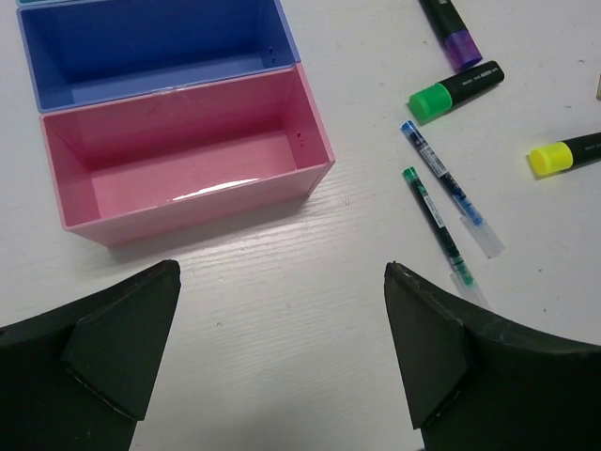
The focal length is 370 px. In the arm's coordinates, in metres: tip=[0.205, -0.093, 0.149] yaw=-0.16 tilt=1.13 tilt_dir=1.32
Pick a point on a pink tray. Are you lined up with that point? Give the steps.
Pink tray: pixel (196, 201)
Going straight down, the gripper lands at: (253, 293)
Offset right in the image ≈ -0.042 m
Offset up in the image ≈ 0.053 m
Image right, in the arm's axes = (cos(yaw), sin(yaw)) = (cos(-0.16), sin(-0.16)) = (0.987, -0.159)
Image up, in the arm's axes = (-sin(yaw), cos(yaw)) = (0.159, 0.987)
Move = offset right · image right + offset up · image up = -0.042 · (0.987, -0.159) + 0.053 · (0.159, 0.987) = (-0.033, 0.059) m
Target = tip + move = (0.205, -0.093) + (-0.033, 0.059) = (0.172, -0.034) m
Distance to move = √((-0.033)² + 0.059²) = 0.068 m
Lined up (within 0.02 m)? 0.068 ≥ 0.02, so no
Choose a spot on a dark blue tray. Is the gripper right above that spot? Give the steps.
Dark blue tray: pixel (56, 94)
Going straight down, the gripper lands at: (253, 293)
Offset right in the image ≈ -0.146 m
Offset up in the image ≈ 0.132 m
Image right, in the arm's axes = (cos(yaw), sin(yaw)) = (cos(-0.16), sin(-0.16)) = (0.987, -0.159)
Image up, in the arm's axes = (-sin(yaw), cos(yaw)) = (0.159, 0.987)
Move = offset right · image right + offset up · image up = -0.146 · (0.987, -0.159) + 0.132 · (0.159, 0.987) = (-0.123, 0.153) m
Target = tip + move = (0.205, -0.093) + (-0.123, 0.153) = (0.082, 0.060) m
Distance to move = √((-0.123)² + 0.153²) = 0.196 m
Lined up (within 0.02 m)? 0.196 ≥ 0.02, so no
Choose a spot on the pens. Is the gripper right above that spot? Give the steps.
Pens: pixel (442, 178)
Going straight down, the gripper lands at: (253, 293)
Offset right in the image ≈ 0.163 m
Offset up in the image ≈ 0.102 m
Image right, in the arm's axes = (cos(yaw), sin(yaw)) = (cos(-0.16), sin(-0.16)) = (0.987, -0.159)
Image up, in the arm's axes = (-sin(yaw), cos(yaw)) = (0.159, 0.987)
Move = offset right · image right + offset up · image up = 0.163 · (0.987, -0.159) + 0.102 · (0.159, 0.987) = (0.177, 0.075) m
Target = tip + move = (0.205, -0.093) + (0.177, 0.075) = (0.382, -0.018) m
Distance to move = √(0.177² + 0.075²) = 0.192 m
Lined up (within 0.02 m)? 0.192 ≥ 0.02, so no
